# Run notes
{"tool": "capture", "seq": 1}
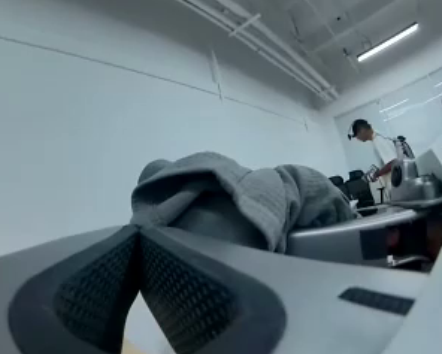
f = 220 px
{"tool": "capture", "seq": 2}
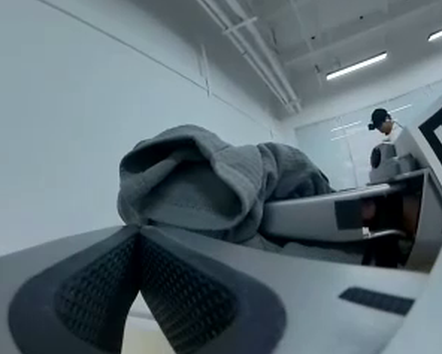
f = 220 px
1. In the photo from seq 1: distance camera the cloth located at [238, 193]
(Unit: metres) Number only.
0.13
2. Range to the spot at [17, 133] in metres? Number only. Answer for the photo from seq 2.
0.62
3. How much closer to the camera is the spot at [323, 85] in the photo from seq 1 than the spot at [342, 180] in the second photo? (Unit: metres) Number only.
1.04
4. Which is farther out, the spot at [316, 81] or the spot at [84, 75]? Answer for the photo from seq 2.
spot at [316, 81]
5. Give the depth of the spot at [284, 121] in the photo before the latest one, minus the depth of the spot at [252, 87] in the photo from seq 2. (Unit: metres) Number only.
-0.59
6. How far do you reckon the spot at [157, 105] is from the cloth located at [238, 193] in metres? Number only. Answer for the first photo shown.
1.67
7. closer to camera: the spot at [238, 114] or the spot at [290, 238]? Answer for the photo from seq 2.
spot at [290, 238]
